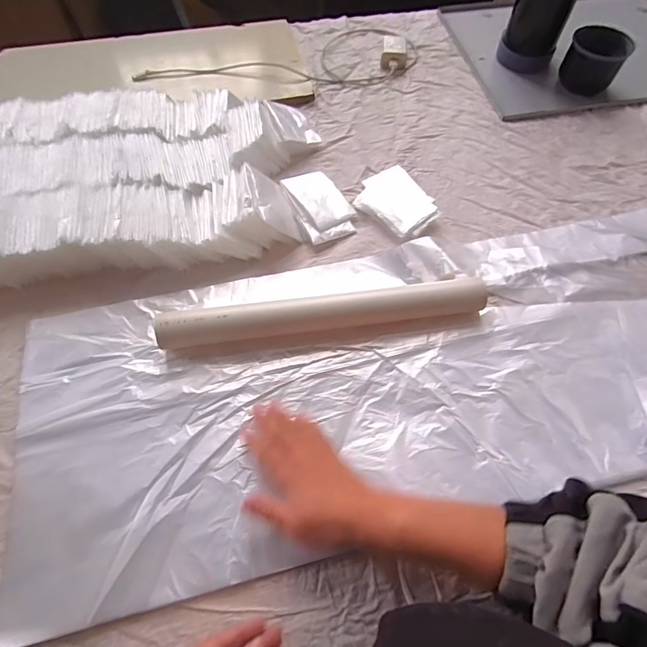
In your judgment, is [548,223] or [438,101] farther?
[438,101]

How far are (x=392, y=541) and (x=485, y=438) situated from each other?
0.508ft

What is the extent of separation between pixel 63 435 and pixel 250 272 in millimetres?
262

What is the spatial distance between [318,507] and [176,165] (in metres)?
0.440

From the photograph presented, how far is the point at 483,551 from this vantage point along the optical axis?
0.308 m

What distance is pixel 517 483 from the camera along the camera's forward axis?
40.0 centimetres

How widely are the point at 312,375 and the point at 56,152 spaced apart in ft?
1.404

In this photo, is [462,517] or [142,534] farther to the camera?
[142,534]

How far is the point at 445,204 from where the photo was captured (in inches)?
22.48

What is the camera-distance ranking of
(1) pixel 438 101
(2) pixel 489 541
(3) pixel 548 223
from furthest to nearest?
(1) pixel 438 101 → (3) pixel 548 223 → (2) pixel 489 541

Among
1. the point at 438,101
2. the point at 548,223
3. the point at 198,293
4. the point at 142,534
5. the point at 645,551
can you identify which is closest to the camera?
the point at 645,551

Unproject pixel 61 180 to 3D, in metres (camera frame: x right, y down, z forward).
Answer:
(-0.316, -0.173, 0.499)

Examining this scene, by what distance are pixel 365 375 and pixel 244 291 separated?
174 mm

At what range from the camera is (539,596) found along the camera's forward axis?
27.8cm

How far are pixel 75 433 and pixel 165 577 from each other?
164 millimetres

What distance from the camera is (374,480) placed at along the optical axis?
403 mm

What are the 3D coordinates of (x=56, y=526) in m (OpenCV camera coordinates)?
(-0.237, 0.180, 0.376)

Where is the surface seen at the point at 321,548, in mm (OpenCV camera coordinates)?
(-2, 186, 350)

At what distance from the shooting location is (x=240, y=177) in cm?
52.2

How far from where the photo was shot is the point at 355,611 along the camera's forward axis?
14.24 inches

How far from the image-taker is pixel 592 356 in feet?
1.502

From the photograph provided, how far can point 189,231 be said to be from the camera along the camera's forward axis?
489 mm

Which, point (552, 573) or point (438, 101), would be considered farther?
point (438, 101)
